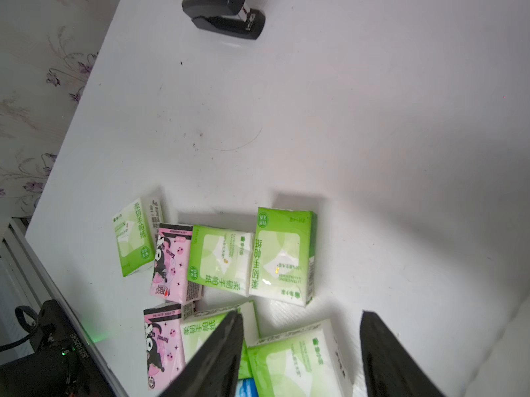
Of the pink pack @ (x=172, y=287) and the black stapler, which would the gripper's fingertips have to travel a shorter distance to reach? the pink pack
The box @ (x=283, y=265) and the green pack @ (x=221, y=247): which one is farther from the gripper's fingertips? the green pack
